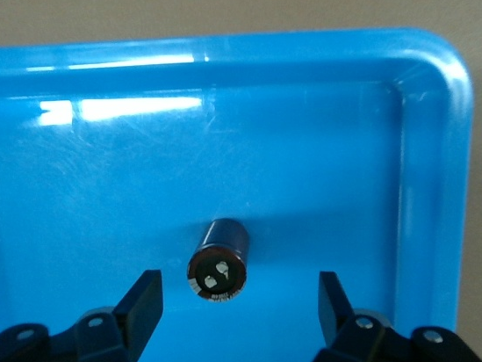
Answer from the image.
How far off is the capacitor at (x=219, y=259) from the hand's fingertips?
approx. 21 millimeters
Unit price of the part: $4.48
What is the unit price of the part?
$4.48
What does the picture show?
It shows a dark capacitor lying in a glossy blue tray, with a black gripper's fingers at the bottom of the view.
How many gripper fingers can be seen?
Two
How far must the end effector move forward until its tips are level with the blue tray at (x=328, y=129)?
approx. 43 millimeters
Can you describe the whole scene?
A shiny blue tray with a raised, rounded rim sits on a brownish surface, with bright light reflecting off it. A dark cylindrical capacitor with two metal terminals on its end lies in the tray. Two black gripper fingers reach in from the bottom edge of the view.
